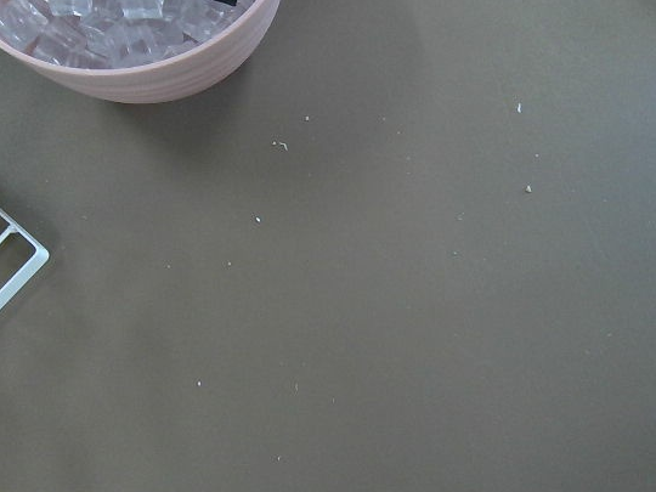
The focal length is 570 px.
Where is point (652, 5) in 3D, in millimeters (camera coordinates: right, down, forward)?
(238, -176, 413)

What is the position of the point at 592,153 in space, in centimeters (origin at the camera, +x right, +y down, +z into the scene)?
(17.9, -6.3, 38.3)

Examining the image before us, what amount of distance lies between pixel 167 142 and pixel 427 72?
18.8cm

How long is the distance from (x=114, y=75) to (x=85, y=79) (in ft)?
0.057

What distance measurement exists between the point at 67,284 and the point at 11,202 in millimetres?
71

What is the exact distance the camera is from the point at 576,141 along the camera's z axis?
0.386m

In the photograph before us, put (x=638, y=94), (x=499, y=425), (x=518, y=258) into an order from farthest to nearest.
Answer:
(x=638, y=94) → (x=518, y=258) → (x=499, y=425)

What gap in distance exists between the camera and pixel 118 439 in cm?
33.8

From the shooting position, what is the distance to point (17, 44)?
1.073 ft

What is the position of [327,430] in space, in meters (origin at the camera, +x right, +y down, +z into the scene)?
(0.000, 0.111, 0.339)

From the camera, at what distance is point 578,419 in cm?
33.9

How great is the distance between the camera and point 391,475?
332mm

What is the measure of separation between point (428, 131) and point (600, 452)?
0.751 feet

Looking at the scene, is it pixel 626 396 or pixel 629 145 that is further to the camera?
pixel 629 145

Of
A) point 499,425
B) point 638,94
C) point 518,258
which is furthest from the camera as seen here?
point 638,94

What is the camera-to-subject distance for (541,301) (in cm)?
35.8

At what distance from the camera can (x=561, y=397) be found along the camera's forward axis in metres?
0.343

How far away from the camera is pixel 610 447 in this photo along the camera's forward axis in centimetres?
33.5

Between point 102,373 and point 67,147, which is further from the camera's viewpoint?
point 67,147

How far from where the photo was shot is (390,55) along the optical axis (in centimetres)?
40.5

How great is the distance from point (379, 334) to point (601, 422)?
0.143 m

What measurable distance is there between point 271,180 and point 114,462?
7.87 inches
